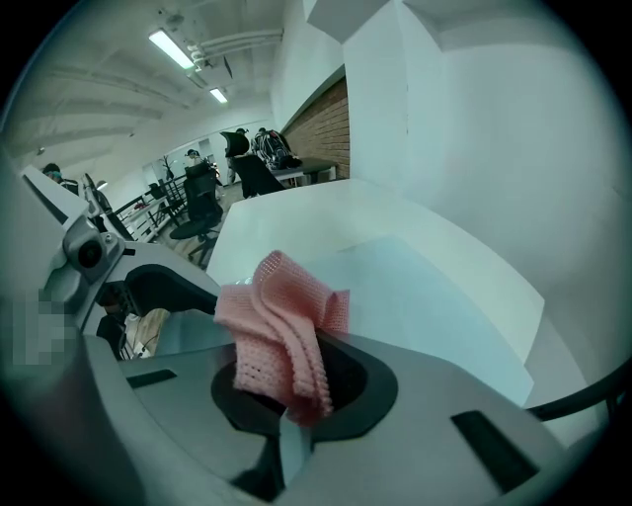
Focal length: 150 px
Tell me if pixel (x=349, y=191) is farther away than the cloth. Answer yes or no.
Yes
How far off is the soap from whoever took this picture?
Soap not visible
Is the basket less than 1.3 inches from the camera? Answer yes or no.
Can't see any basket
